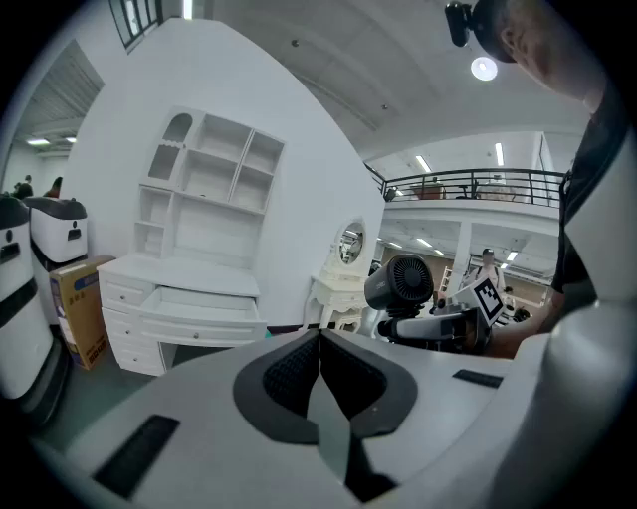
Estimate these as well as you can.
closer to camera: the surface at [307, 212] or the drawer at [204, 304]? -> The drawer at [204, 304].
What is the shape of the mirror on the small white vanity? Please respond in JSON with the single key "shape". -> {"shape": "oval"}
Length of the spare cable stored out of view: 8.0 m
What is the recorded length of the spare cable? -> 8.0 m
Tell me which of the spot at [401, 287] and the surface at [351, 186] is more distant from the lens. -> The surface at [351, 186].
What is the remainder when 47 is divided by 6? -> 5
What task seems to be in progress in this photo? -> Apparently operating grippers near white furniture
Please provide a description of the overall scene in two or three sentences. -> The photo shows a bright, white-walled indoor space through a wide-angle lens, with a white desk and shelving hutch against the wall and a smaller white vanity beside it. A cardboard box and white machines stand on the left, while a person is partly visible on the right near a device bearing a black-and-white marker. An upper level with a dark railing can be seen in the background.
